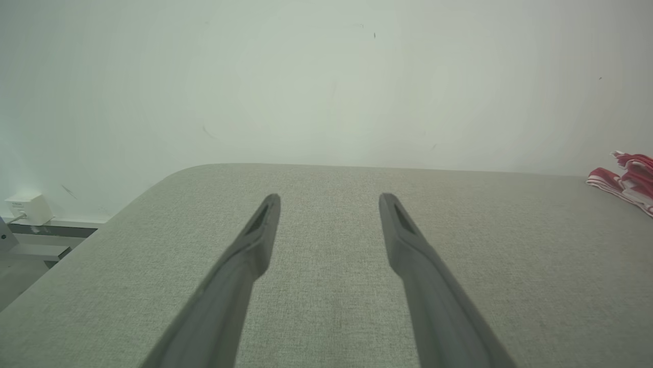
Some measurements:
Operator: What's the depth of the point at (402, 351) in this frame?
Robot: Estimated at 18.6 cm.
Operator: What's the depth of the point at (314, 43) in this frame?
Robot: Estimated at 53.1 cm.
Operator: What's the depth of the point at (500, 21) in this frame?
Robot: Estimated at 51.2 cm.
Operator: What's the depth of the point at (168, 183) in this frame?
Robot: Estimated at 42.6 cm.
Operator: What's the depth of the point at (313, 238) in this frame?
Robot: Estimated at 28.3 cm.
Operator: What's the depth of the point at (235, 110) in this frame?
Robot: Estimated at 59.0 cm.
